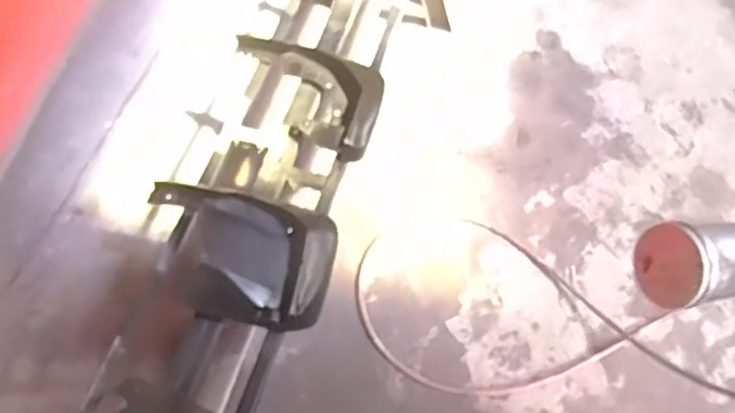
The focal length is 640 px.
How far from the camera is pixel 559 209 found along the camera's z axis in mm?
1574

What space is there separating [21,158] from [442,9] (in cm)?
116.7

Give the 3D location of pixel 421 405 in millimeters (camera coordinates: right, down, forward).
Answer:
(114, 418, 1347)

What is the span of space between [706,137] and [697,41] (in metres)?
0.33

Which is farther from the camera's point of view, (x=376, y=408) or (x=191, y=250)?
(x=376, y=408)

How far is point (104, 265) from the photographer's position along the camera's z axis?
58.82 inches

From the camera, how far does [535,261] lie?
149.3 centimetres

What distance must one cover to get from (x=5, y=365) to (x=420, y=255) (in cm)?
92.1

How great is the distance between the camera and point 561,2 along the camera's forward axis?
1865 millimetres

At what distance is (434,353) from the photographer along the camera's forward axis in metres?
1.43

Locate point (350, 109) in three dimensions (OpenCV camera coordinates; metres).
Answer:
(-0.034, -0.191, 1.266)

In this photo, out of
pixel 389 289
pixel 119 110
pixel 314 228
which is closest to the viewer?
pixel 314 228

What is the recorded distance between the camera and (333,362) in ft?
4.47

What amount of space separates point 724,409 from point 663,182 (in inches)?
21.56

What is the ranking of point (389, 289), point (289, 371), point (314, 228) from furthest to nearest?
point (389, 289)
point (289, 371)
point (314, 228)

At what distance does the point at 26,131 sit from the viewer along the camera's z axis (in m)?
1.59

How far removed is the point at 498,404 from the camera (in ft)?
4.44

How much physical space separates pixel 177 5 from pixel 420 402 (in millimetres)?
1286

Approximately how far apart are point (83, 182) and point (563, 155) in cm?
120.1

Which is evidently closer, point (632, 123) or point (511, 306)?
point (511, 306)

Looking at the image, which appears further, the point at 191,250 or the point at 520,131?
the point at 520,131

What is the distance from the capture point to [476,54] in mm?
1797

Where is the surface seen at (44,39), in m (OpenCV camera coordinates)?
(-0.831, -0.430, 1.646)
